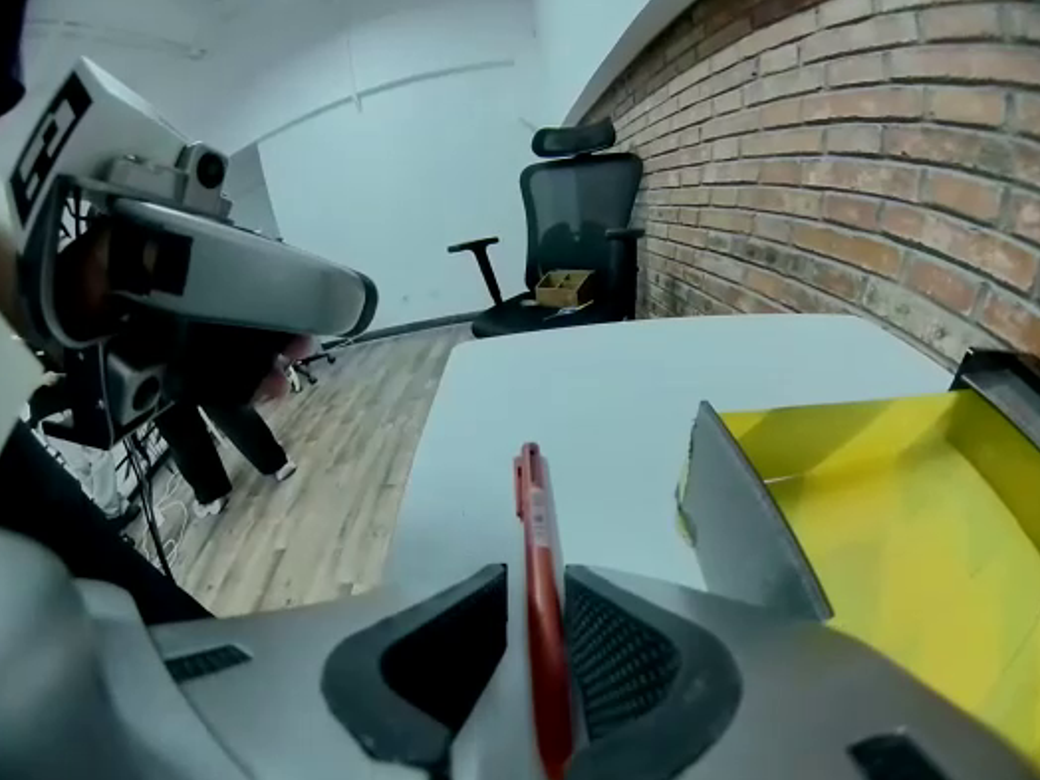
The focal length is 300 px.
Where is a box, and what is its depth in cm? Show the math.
Location: (564, 290)
Opposite edges: (536, 288), (590, 288)
Span in pixels = 590 - 536 = 54 px
Physical span ~ 21.1 cm
Distance = focal length * physical span / span in pixels = 300 * 21.1 / 54 = 117.2 cm
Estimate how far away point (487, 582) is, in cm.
9.4
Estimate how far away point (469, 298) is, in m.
2.51
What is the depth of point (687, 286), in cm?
85.0
